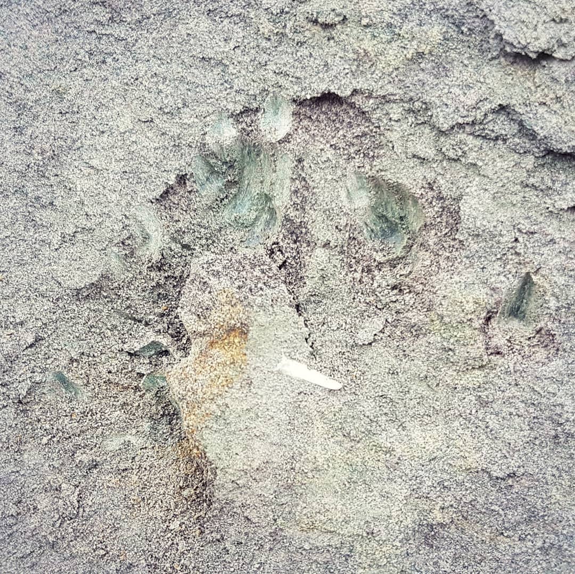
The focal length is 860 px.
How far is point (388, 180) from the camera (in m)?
0.31
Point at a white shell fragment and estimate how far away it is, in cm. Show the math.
Pixel: (306, 373)
Edges: (278, 363), (341, 387)
Span in pixels = sqrt((341 - 278)^2 + (387 - 363)^2) = 67 px
Real span ≈ 2.5 cm
Depth = focal length * real span / span in pixels = 860 * 2.5 / 67 = 32.1 cm
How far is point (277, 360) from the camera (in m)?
0.32
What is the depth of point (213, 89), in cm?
30.4
